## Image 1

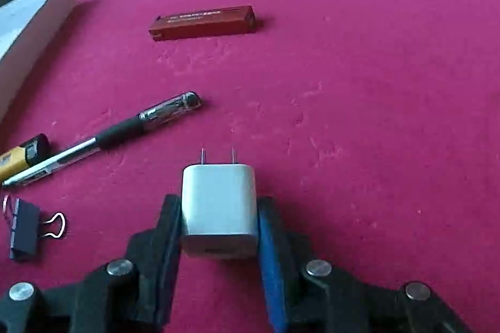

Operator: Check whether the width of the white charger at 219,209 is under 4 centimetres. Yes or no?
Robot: yes
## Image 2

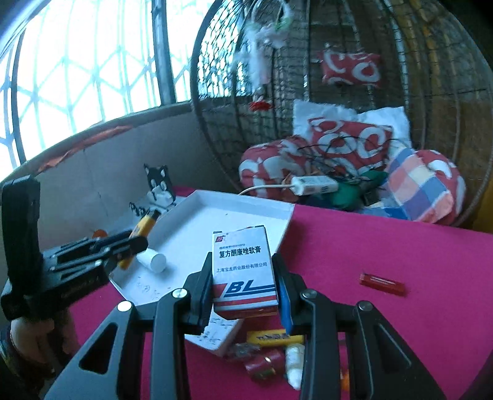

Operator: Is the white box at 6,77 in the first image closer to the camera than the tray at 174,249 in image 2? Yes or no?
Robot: yes
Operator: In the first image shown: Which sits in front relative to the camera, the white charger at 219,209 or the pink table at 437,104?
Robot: the white charger
